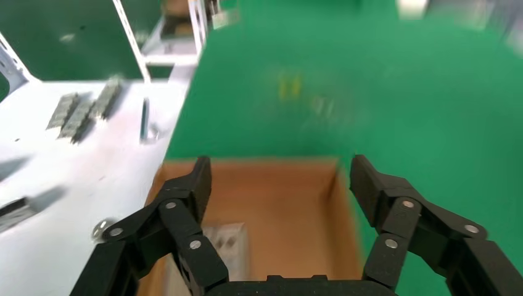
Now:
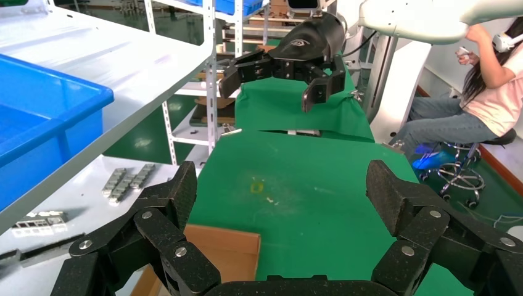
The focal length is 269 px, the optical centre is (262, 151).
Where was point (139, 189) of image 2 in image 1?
[105, 121]
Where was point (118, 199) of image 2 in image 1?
[74, 138]
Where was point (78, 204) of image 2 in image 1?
[14, 154]
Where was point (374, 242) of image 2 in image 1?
[509, 146]
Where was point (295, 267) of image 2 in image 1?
hidden
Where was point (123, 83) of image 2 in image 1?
out of view
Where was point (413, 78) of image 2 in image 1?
out of view
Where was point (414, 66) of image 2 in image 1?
out of view
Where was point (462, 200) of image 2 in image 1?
hidden
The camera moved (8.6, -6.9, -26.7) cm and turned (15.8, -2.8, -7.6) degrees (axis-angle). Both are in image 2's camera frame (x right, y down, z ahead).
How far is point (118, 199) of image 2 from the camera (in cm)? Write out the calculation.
Same point in image 1: (74, 138)
Lens distortion: small
Without the rotation = (74, 138) rotated by (-15.8, 2.8, 7.6) degrees = (89, 188)
Shift in x = 89 − 118 = -29 px
Pixels from centre = 89 − 262 = -173 px
Depth = (focal length × move right − pixels from centre × move ahead) / shift = (269 × 8.6 − (-173) × (-26.7)) / (-29) = (2313.4 − 4619.1) / (-29) = -2305.7 / (-29) = 79.5 cm
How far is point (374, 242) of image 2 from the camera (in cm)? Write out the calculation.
Same point in image 1: (509, 146)
Lens distortion: small
Without the rotation = (509, 146) rotated by (-15.8, 2.8, 7.6) degrees = (542, 261)
Shift in x = 542 − 374 = 168 px
Pixels from centre = 542 − 262 = 280 px
Depth = (focal length × move right − pixels from centre × move ahead) / shift = (269 × 8.6 − 280 × (-26.7)) / 168 = (2313.4 − (-7476)) / 168 = 9789.4 / 168 = 58.3 cm
